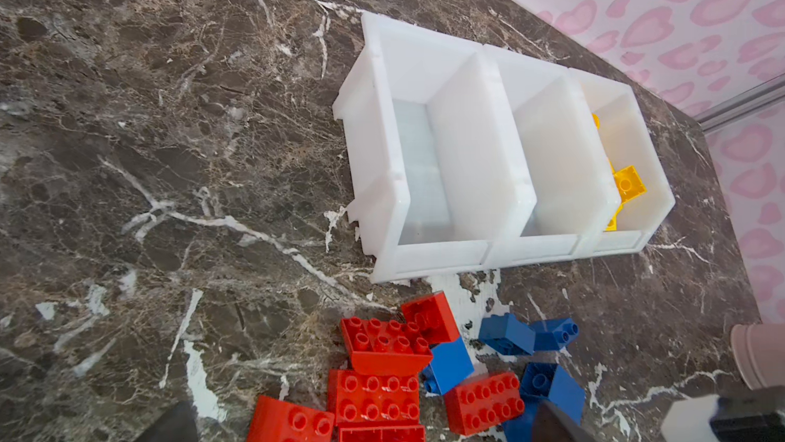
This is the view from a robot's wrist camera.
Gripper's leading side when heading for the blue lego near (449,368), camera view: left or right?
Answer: Right.
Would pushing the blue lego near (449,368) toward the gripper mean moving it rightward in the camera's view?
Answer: No.
